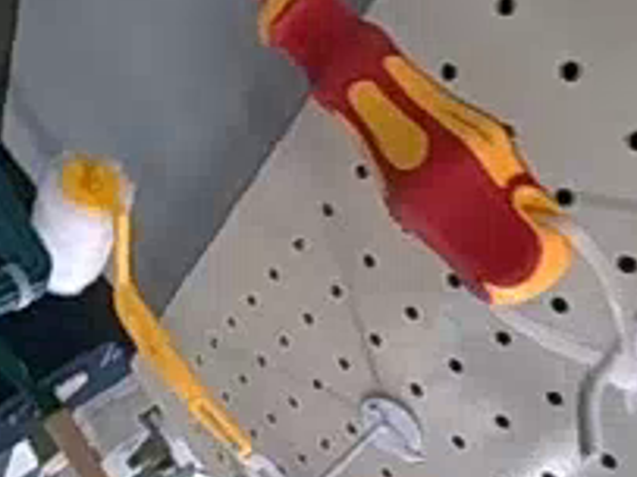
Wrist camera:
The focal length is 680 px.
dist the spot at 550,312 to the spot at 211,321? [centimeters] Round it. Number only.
21

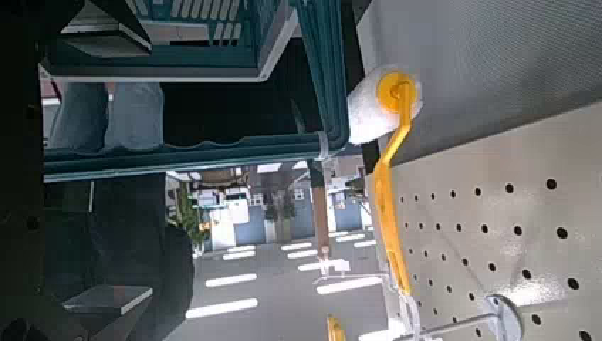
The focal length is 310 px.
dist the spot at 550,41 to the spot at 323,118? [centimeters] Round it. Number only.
17

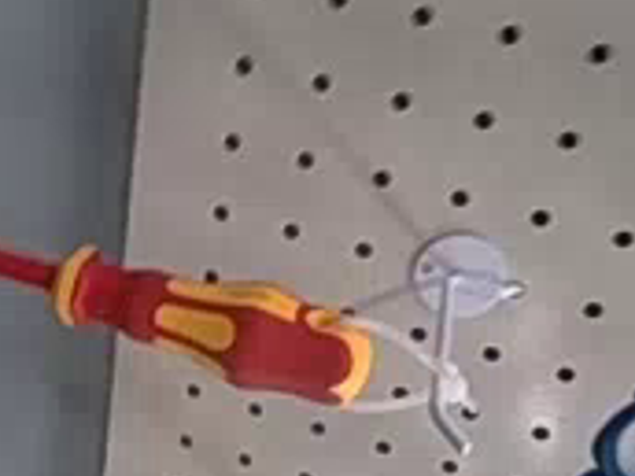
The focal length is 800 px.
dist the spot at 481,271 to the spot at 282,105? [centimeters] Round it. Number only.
10

